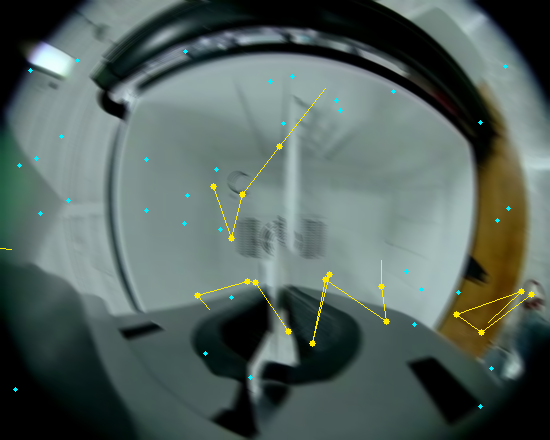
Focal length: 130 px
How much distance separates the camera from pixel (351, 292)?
Looks like 297 mm.
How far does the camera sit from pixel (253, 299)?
78 mm, roughly.
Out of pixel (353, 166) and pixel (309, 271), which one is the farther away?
Pixel (309, 271) sits farther back.
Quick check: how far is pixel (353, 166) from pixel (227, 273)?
Somewhere around 393 mm.
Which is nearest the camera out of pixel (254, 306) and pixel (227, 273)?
Pixel (254, 306) is closer.
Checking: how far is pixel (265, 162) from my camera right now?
Depth: 259 mm.
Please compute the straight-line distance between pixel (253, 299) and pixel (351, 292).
Best guess: 337 mm.
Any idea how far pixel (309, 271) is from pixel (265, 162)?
Somewhere around 267 mm.
